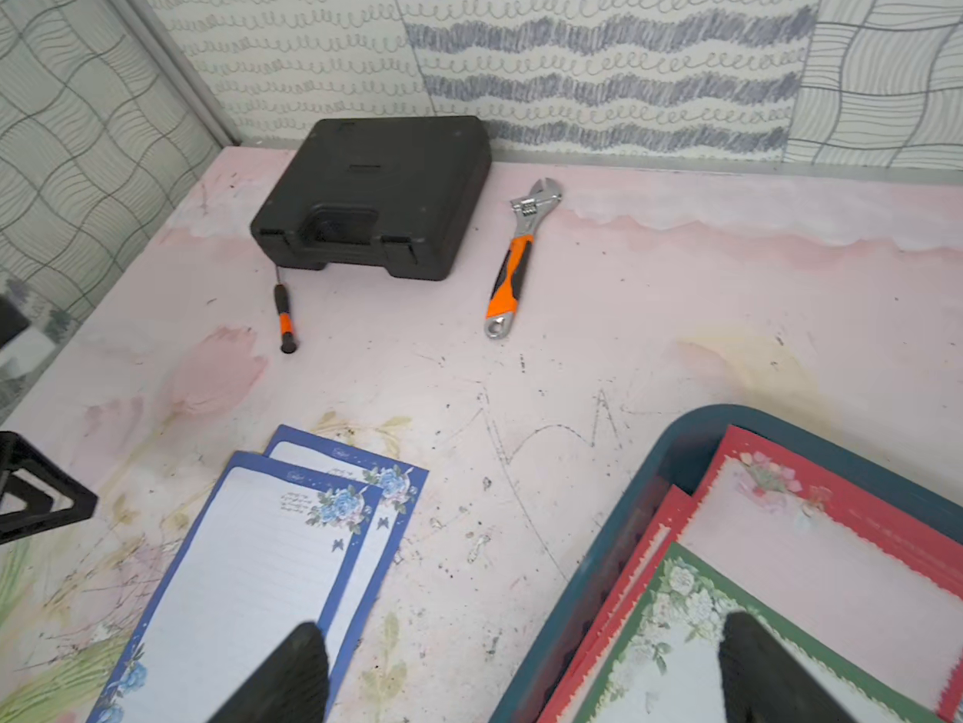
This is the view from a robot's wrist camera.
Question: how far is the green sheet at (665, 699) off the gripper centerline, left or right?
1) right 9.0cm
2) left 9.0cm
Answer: 1) right 9.0cm

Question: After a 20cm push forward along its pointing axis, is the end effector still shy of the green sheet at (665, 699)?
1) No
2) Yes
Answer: 1) No

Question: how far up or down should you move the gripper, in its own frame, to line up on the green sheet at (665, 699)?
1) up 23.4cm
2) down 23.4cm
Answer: 2) down 23.4cm

